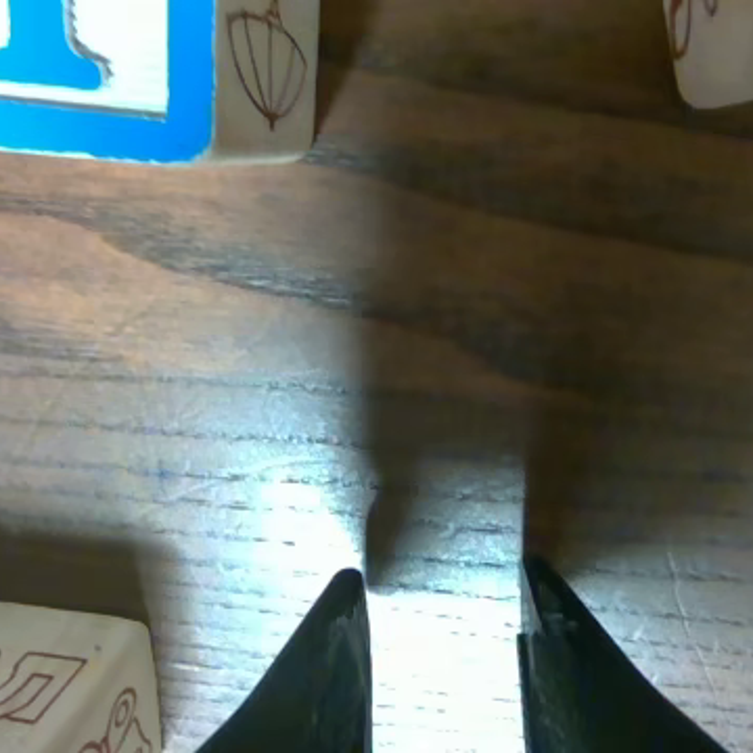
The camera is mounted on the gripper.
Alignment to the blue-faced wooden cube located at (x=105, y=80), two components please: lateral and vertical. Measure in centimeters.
2.6cm to the left; 7.0cm up.
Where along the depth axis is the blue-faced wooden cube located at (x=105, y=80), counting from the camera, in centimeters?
About 5.6cm.
